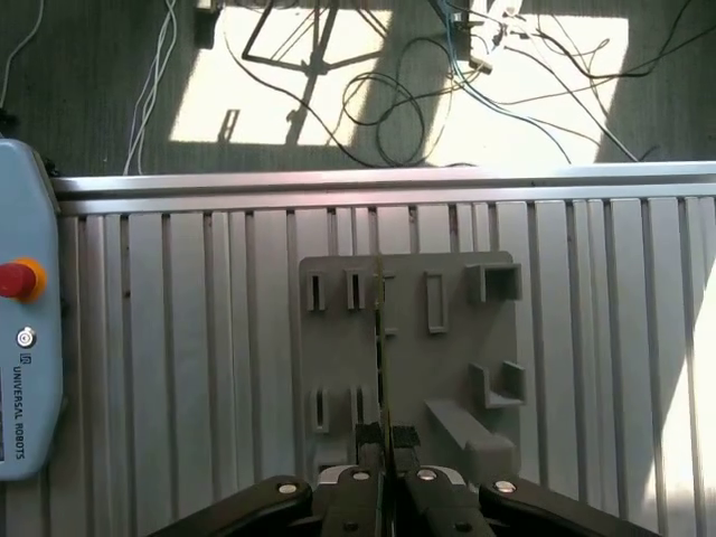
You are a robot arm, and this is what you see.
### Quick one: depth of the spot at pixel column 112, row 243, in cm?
Estimated at 42.2 centimeters.

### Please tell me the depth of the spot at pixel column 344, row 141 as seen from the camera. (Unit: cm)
128.9 centimeters, roughly.

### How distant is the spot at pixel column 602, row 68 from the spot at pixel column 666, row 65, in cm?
Estimated: 20.3 centimeters.

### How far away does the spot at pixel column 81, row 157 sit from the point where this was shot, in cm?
Its depth is about 125.3 centimeters.

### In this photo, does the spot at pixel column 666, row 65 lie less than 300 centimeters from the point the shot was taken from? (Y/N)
Y

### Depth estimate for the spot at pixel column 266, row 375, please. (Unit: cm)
Looks like 42.4 centimeters.

